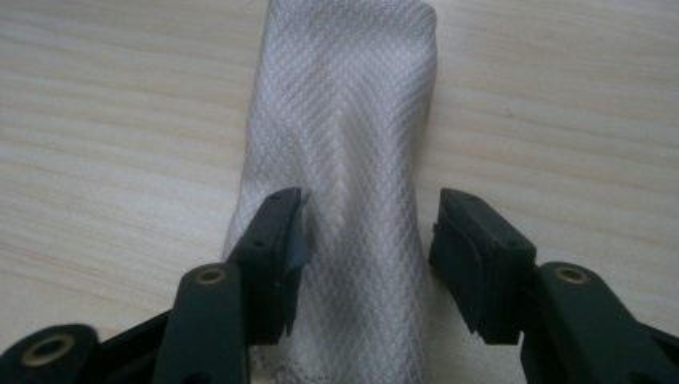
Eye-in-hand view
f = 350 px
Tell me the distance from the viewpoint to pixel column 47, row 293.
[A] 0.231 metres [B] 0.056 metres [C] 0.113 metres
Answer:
C
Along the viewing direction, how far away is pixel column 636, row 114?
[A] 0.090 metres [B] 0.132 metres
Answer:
B
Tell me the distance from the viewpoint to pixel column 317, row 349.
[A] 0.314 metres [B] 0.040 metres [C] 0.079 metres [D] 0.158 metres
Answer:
C
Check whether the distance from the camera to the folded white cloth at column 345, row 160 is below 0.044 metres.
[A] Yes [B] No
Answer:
B
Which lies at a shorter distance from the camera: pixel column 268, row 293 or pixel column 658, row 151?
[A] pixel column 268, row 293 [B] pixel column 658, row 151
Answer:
A
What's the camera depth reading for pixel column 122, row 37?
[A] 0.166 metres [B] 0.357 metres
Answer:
A
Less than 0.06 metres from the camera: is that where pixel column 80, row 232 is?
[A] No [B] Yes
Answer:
A
